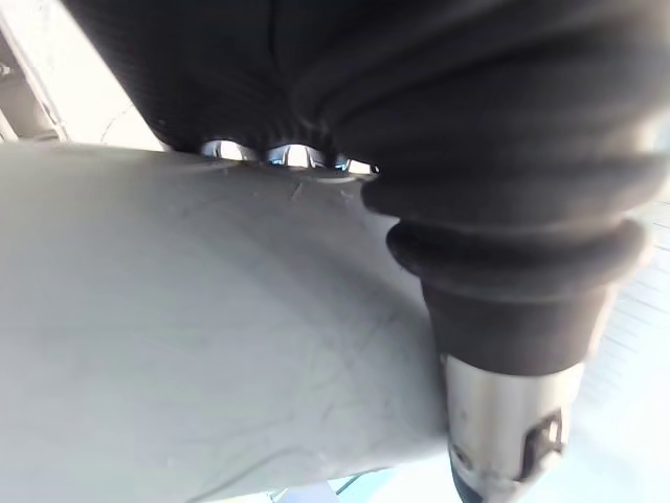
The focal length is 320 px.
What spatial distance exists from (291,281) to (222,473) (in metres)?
0.043

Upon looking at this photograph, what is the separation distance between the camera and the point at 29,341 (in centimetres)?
6.2

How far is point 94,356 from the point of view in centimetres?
6.4

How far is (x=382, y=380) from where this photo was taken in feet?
0.265

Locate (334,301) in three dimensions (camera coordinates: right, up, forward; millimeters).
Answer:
(-3, -10, 81)

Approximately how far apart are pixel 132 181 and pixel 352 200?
55 mm

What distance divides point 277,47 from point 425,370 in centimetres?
8.0

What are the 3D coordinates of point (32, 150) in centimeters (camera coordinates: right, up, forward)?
(-7.3, 2.6, 7.3)

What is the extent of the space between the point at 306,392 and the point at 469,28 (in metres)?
0.074

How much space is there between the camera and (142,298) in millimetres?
69

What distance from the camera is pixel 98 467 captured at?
0.059 metres

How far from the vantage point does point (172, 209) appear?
0.077m

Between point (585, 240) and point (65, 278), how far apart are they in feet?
0.330

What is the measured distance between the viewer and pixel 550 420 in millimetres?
71

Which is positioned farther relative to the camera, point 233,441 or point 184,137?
point 184,137

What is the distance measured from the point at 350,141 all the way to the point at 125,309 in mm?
59

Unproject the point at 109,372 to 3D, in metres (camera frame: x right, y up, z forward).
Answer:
(-0.048, -0.023, 0.064)

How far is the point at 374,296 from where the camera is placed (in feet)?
0.275

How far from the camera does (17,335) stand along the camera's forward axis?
0.062 meters

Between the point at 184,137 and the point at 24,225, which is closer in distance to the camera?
the point at 24,225
